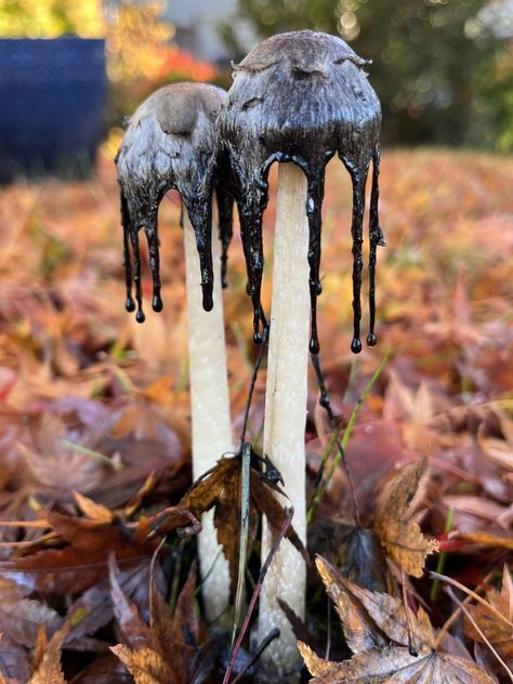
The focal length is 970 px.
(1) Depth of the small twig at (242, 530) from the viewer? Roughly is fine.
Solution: 28 cm
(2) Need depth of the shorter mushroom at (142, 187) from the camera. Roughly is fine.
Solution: 26 cm
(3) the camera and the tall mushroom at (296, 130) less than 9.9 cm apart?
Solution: no
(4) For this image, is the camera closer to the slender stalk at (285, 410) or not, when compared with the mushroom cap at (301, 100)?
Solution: no
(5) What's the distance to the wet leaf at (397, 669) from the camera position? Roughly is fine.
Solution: 26 cm
